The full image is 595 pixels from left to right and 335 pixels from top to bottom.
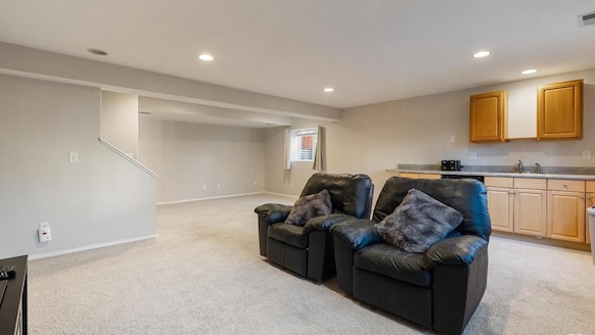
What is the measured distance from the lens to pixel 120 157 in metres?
3.96

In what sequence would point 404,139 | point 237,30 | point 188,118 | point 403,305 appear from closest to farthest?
point 403,305, point 237,30, point 404,139, point 188,118

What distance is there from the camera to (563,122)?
367 cm

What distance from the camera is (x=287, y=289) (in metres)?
2.61

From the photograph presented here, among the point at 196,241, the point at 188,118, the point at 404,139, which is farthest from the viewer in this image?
the point at 188,118

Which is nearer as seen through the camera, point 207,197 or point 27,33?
point 27,33

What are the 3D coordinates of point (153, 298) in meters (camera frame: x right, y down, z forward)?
(-1.19, 1.09, 2.47)

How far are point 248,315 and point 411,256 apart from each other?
1.27 m

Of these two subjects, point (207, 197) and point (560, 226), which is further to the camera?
point (207, 197)

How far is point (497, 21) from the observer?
237 centimetres

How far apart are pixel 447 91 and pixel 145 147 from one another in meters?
6.44

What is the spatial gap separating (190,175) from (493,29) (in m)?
6.91

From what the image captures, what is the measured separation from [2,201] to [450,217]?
4462mm

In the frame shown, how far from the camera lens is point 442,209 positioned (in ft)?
7.49

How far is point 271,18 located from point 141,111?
4204 millimetres

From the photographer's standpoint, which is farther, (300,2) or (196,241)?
(196,241)

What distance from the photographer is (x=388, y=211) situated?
8.87ft

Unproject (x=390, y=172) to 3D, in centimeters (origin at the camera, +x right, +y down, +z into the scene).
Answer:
(186, 9, 576)

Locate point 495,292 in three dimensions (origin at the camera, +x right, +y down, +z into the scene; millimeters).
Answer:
(1726, 1091, 2490)

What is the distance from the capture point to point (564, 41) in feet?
9.00

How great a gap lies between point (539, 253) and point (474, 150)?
179 cm

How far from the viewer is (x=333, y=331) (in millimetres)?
1981

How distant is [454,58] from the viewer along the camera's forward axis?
3.27 m
